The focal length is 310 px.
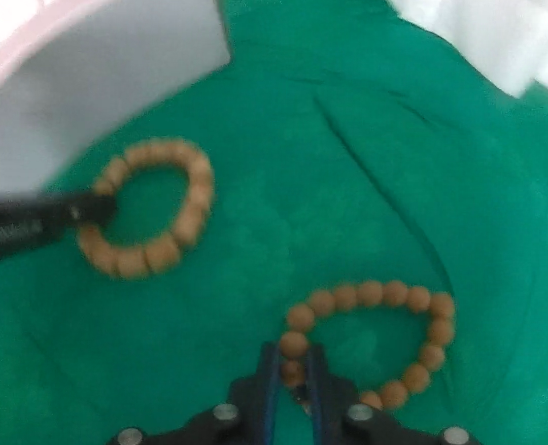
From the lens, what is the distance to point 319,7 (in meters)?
0.28

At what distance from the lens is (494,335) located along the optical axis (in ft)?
0.38

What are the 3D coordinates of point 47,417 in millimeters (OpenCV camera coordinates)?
(-143, 110, 124)

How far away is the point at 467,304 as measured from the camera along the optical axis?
127mm

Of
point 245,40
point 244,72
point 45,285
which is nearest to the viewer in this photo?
point 45,285

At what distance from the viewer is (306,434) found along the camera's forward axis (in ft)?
0.36

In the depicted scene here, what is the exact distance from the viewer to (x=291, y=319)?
127 mm

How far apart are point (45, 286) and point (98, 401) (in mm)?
89

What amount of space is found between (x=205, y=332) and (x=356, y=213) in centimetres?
9.7

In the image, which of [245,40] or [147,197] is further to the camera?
[245,40]

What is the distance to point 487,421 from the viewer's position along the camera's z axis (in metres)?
0.10

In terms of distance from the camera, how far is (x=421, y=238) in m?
0.15

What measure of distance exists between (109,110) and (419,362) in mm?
251

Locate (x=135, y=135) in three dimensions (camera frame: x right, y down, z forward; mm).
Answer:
(-105, -69, 215)

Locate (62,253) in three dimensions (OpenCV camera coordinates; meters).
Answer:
(-0.144, 0.016, 0.175)

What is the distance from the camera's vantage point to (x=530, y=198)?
0.15 m

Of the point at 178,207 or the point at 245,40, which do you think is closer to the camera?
the point at 178,207

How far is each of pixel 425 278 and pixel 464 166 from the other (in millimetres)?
82

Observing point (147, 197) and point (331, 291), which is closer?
point (331, 291)

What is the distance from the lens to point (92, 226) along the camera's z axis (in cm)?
15.5

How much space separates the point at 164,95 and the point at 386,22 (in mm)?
225

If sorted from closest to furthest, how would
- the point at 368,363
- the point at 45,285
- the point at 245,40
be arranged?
the point at 368,363
the point at 45,285
the point at 245,40

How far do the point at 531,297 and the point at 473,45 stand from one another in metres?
0.22
